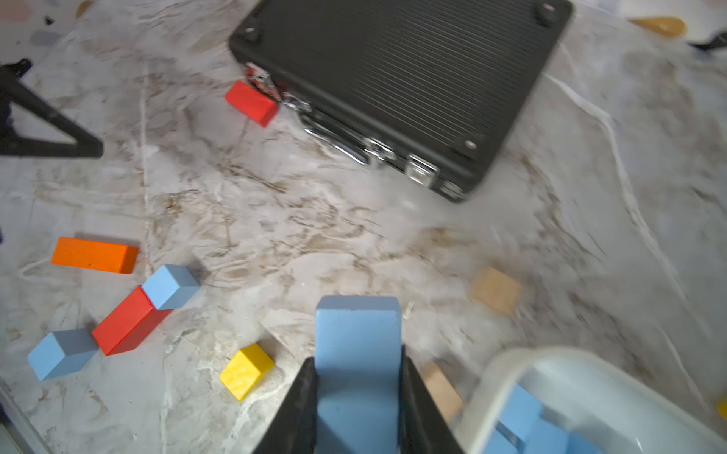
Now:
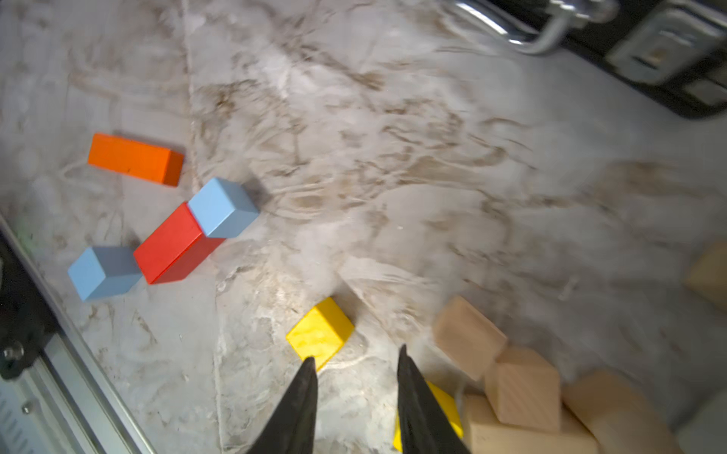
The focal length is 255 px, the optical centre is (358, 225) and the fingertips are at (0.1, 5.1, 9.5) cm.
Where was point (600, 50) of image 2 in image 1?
[402, 169]
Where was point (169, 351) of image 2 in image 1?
[119, 415]
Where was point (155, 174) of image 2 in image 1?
[113, 265]
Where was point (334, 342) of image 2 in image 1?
[254, 374]
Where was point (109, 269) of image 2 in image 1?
[68, 349]
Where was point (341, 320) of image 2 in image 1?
[263, 359]
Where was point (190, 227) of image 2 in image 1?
[142, 304]
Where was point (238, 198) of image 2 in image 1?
[183, 277]
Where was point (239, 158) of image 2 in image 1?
[184, 246]
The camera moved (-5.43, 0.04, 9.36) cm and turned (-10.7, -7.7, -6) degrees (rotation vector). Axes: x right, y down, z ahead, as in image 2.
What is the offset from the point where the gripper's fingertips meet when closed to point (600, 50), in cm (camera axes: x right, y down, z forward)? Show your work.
Same point in image 1: (402, 169)
Lens distortion: small
Corrected for the turn = (402, 169) rotated by (10.7, 7.7, 6) degrees = (451, 121)
Parallax in x = 451 - 600 = -149 px
Pixels from centre = 451 - 358 = 93 px
Depth = (focal length × move right - pixels from centre × move ahead) / parallax = (255 × (-5.43) - 93 × 9.36) / (-149) = (-1384.65 - 870.48) / (-149) = -2255.13 / (-149) = 15.1 cm
Right of the camera ≈ 14.4 cm
Down from the camera ≈ -9.7 cm
Offset = (right, down, depth) - fingertips = (14.4, -9.7, 15.1) - (0.1, 5.1, 9.5) = (14.3, -14.8, 5.6) cm
Between the fingers? no
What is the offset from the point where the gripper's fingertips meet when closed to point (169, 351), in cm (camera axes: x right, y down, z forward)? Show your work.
Same point in image 1: (119, 415)
Lens distortion: small, but non-square pixels can throw off triangulation
Depth by eye ≈ 21.7 cm
Right of the camera ≈ -16.1 cm
Down from the camera ≈ 10.0 cm
Offset = (right, down, depth) - fingertips = (-16.1, 10.0, 21.7) - (0.1, 5.1, 9.5) = (-16.2, 4.9, 12.2) cm
Between the fingers? no
